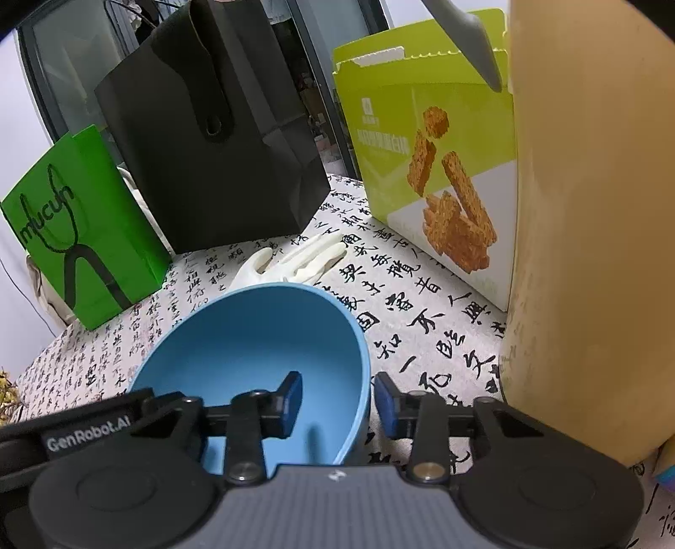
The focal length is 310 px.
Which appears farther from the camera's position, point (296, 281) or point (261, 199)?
point (261, 199)

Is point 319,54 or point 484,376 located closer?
point 484,376

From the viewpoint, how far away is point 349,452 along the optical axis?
0.096 metres

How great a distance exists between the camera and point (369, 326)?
0.241 metres

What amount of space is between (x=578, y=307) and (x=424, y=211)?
0.587 ft

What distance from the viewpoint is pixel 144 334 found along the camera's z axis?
1.104 ft

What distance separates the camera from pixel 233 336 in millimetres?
208

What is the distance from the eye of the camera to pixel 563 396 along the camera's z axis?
10.7 centimetres

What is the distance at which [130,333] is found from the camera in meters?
0.351

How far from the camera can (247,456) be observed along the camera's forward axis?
2.37 inches

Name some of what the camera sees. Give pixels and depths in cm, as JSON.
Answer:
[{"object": "white glove", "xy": [295, 260], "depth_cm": 31.7}, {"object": "green paper bag", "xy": [89, 237], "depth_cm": 32.5}, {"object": "snack box", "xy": [426, 148], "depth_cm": 19.8}, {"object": "black bag", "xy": [220, 139], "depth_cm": 31.2}]

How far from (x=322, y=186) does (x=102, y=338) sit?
402 millimetres

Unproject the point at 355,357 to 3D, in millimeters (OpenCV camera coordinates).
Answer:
(8, 24, 143)

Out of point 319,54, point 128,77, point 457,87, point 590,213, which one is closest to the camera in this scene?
point 590,213

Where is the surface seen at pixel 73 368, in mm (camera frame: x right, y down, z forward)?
(-404, 98, 344)

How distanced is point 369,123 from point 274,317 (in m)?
0.191

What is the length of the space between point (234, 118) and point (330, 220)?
0.174 m

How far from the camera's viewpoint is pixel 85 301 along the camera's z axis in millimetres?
375
